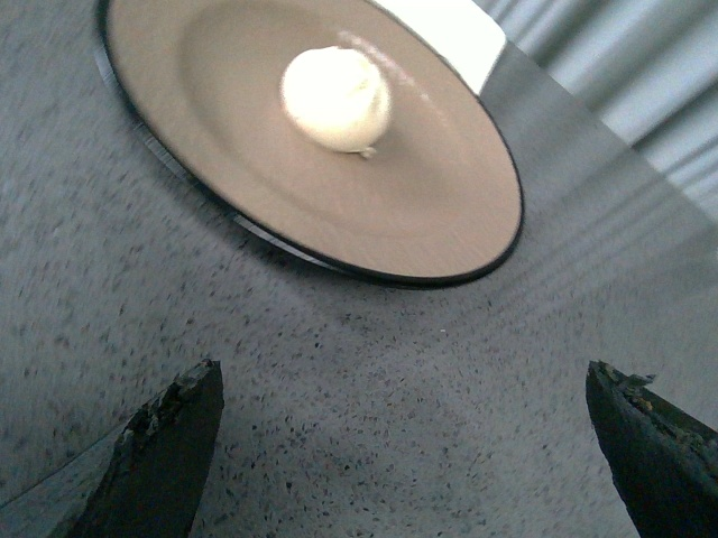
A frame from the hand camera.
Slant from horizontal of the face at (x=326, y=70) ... 41 deg
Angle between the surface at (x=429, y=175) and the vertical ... 68 deg
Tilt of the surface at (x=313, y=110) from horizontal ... 79 deg
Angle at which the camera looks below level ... 45 deg
